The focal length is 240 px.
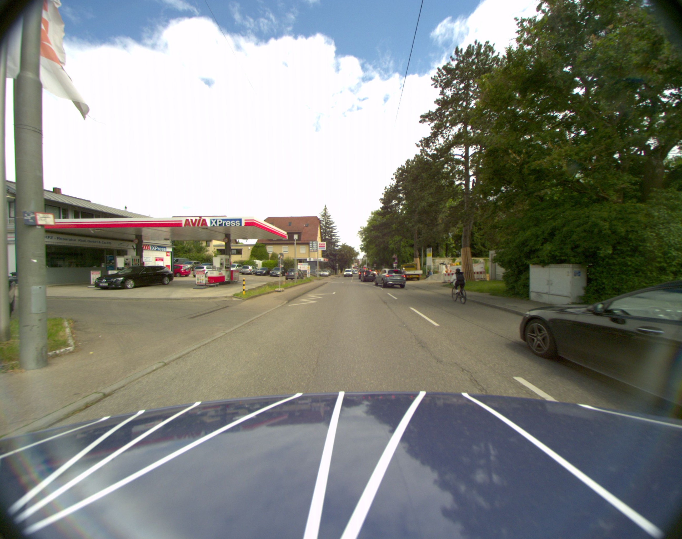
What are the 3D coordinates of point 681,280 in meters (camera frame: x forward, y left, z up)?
(6.36, -9.02, -0.22)

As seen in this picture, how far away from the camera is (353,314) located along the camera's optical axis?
8.79 m

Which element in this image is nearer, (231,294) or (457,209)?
(231,294)

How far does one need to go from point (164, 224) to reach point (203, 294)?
5.70 meters

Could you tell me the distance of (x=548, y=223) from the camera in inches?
378

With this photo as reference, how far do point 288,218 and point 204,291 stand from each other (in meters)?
43.5

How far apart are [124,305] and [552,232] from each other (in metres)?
17.6

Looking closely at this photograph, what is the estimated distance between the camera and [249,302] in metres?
11.9

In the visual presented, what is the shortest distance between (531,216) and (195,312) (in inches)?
565

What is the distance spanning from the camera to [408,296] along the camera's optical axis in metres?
13.9

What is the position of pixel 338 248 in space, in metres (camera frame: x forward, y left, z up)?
(69.18, 1.17, 6.83)

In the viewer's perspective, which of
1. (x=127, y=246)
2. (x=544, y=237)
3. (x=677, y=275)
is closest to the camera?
(x=677, y=275)

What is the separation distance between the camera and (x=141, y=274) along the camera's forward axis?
15806 mm

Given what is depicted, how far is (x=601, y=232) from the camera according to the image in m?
7.55

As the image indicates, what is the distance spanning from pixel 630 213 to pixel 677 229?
1076 millimetres

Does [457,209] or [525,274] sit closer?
[525,274]

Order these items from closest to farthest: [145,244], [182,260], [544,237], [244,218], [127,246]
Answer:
[544,237]
[244,218]
[127,246]
[145,244]
[182,260]

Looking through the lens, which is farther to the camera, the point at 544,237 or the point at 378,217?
the point at 378,217

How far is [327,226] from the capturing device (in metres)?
68.1

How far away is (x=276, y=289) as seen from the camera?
54.5 ft

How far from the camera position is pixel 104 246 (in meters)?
19.9

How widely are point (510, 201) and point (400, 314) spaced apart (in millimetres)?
7549

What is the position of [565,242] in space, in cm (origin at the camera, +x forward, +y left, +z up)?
(841, -785, 105)
